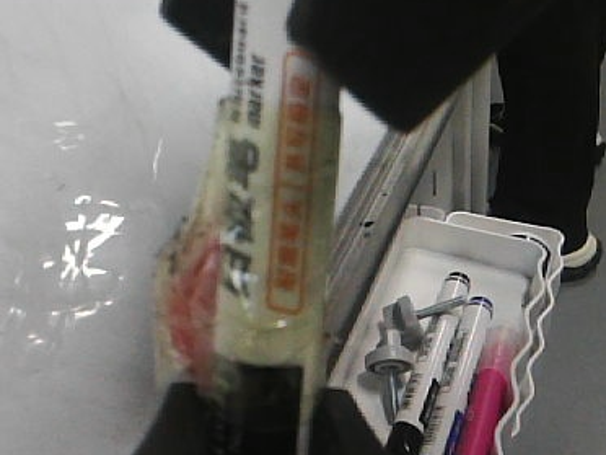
Input: the depth at the surface at (28,387) (centimetres)?
Output: 17.2 centimeters.
Input: Which is the closer of the two, the surface at (483,393) or the surface at (440,237)?
Output: The surface at (483,393).
Input: What depth would a depth sensor at the camera report for the surface at (282,201) (centimetres)?
Output: 9.3 centimeters.
